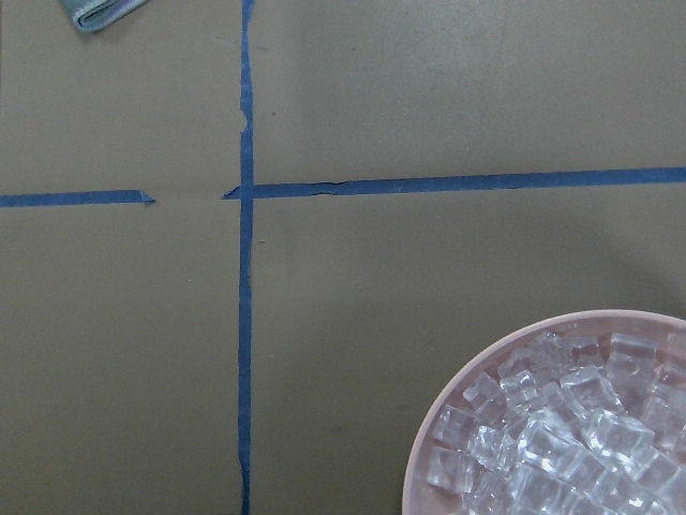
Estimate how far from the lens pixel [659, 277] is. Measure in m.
The camera is 0.322 metres from pixel [659, 277].
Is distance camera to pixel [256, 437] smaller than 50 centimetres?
Yes
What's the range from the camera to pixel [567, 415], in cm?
The depth is 27.6 centimetres.
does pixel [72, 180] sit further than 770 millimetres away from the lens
No
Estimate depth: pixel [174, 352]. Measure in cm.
I'd estimate 37.5 centimetres.
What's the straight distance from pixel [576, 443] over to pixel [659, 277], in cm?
It's about 12.9 centimetres.
